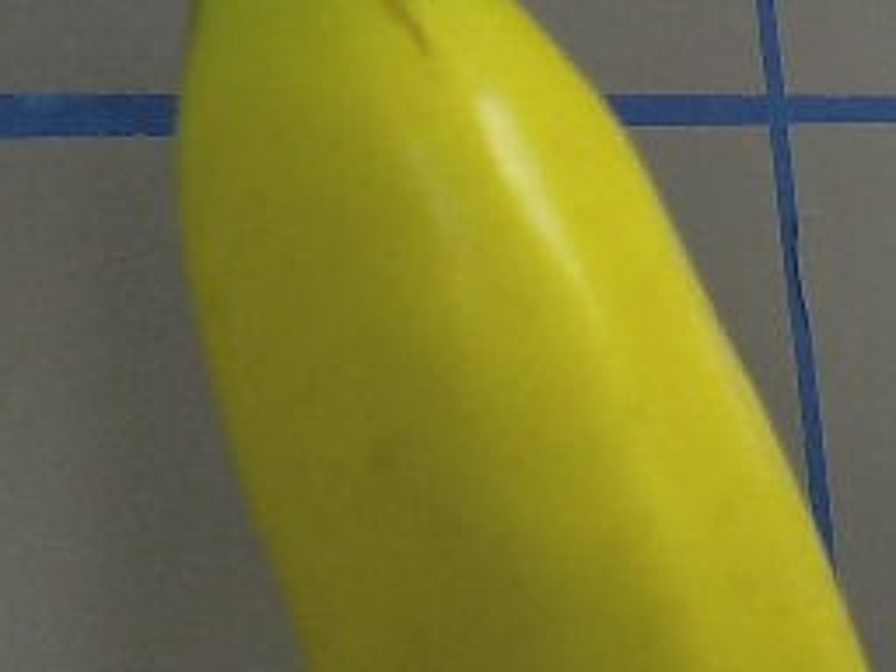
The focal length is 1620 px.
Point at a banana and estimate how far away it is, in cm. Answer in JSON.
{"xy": [572, 617], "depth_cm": 12.7}
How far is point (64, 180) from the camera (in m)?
0.367
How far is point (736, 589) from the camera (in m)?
0.131
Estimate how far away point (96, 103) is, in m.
0.374
